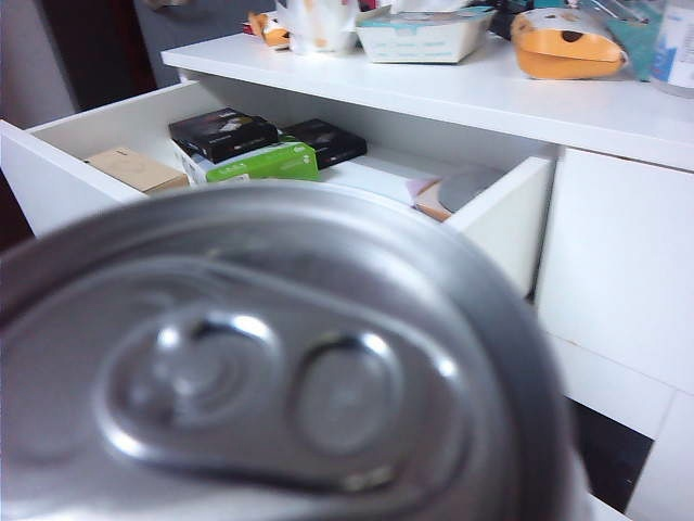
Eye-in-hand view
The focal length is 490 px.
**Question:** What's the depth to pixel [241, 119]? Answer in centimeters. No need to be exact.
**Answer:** Around 66 centimeters.

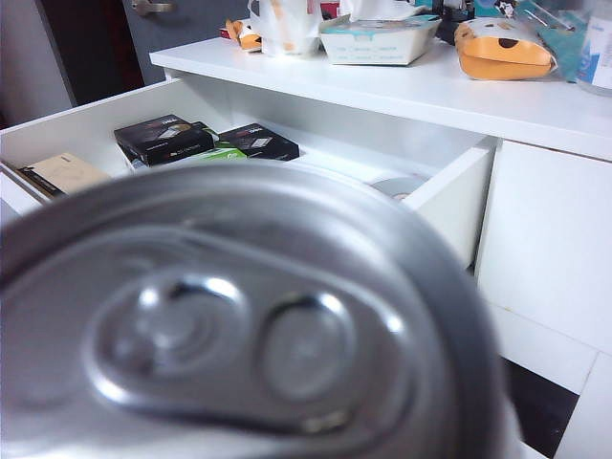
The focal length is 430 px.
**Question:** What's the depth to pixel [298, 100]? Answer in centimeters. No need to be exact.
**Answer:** Around 64 centimeters.

